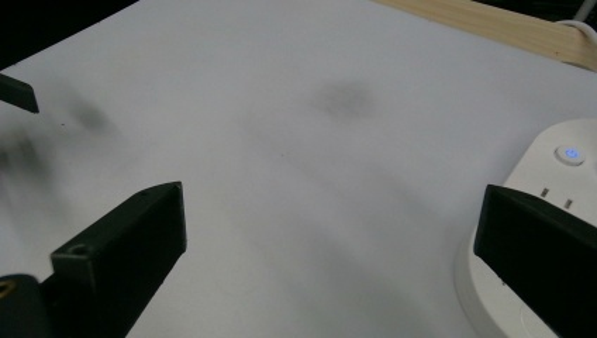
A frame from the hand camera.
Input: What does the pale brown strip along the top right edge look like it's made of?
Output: Wood
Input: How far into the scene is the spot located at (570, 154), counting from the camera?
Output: 0.206 metres
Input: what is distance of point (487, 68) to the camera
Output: 0.304 metres
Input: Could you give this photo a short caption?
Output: Gripper jaws above a smudged tabletop
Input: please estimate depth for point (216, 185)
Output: 0.270 metres
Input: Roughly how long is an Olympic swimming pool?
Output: 50 metres
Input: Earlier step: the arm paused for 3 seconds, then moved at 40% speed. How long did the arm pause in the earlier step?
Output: The arm paused for 3 seconds.
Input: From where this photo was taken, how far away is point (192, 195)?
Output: 0.267 metres
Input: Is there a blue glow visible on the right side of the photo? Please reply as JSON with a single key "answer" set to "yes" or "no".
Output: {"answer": "yes"}
